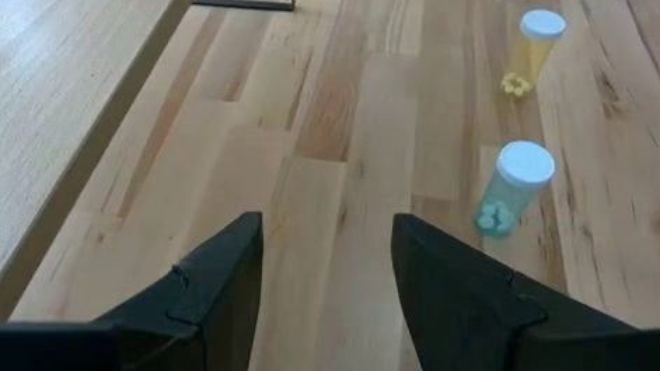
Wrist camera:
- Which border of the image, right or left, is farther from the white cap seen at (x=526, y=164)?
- Left.
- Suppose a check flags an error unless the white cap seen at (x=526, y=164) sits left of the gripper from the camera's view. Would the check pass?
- No.
